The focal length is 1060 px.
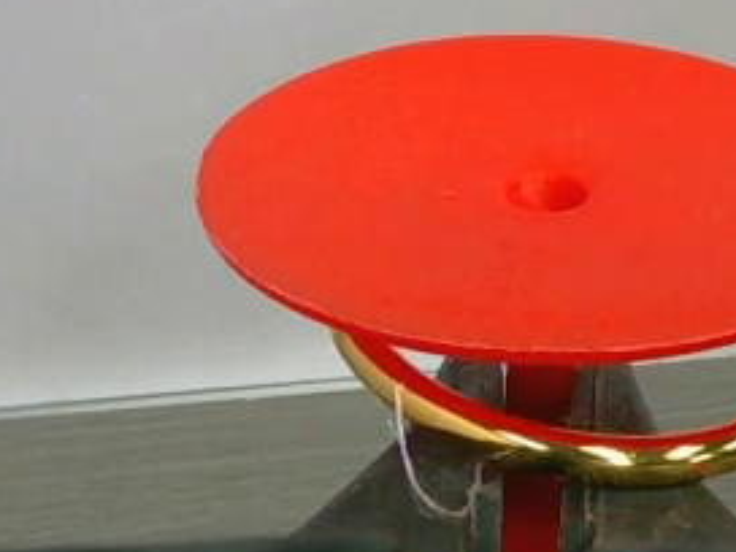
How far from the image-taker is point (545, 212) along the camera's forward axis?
0.364 feet

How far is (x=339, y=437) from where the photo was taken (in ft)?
1.655

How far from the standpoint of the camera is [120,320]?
20.63 inches

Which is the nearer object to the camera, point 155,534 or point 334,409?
point 155,534

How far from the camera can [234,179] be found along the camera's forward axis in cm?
11.8

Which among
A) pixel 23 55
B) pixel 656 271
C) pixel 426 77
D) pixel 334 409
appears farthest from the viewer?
pixel 334 409

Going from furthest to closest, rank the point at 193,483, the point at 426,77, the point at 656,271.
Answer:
the point at 193,483
the point at 426,77
the point at 656,271

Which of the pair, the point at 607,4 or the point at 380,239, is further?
the point at 607,4

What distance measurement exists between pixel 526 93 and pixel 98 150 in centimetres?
36.8

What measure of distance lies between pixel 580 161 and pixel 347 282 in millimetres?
33

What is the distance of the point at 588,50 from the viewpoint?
14.0cm

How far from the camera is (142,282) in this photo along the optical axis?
1.686 feet

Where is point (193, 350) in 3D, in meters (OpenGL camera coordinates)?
(-0.083, -0.036, -0.539)

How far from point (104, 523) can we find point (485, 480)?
15.46 inches

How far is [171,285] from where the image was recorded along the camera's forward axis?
0.517 m

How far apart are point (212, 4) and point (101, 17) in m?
0.043

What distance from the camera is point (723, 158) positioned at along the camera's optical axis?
0.115 m

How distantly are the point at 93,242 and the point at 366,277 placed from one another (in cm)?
41.4

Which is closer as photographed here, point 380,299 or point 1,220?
point 380,299

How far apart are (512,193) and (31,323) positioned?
0.437 metres

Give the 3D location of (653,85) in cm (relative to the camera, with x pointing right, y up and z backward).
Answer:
(3.6, 2.4, -13.1)

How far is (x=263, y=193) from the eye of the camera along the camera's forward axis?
0.116 metres

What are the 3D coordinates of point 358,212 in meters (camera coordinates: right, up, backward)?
(-0.001, 0.007, -0.112)
